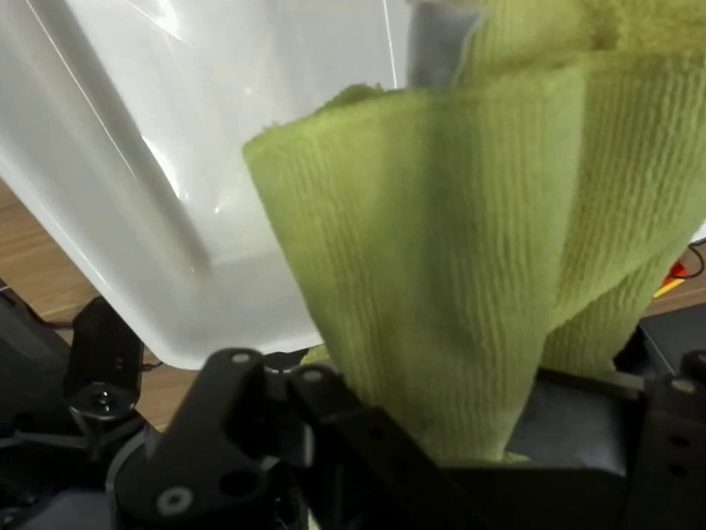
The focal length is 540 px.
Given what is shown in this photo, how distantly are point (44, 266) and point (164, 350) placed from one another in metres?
0.492

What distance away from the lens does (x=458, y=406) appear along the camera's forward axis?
11.7 cm

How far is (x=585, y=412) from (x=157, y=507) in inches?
3.56

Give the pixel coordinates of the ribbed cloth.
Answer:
(439, 221)

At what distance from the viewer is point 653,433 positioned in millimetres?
96

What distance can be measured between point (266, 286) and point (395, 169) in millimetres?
384

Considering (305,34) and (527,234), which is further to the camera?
(305,34)

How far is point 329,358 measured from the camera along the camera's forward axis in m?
0.131

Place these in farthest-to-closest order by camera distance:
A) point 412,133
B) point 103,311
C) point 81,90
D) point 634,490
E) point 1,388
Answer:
1. point 1,388
2. point 103,311
3. point 81,90
4. point 412,133
5. point 634,490

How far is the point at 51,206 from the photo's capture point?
12.30 inches

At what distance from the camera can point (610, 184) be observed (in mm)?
112

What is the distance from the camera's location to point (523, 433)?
125mm

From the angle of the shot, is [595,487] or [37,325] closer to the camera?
[595,487]

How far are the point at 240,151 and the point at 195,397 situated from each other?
33.5cm

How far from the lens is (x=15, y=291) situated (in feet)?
2.718

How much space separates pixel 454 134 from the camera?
99 mm

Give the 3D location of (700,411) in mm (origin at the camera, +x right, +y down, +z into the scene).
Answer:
(69, 29, 109)

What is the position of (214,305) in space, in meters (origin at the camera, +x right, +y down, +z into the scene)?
(-0.124, 0.036, 0.479)
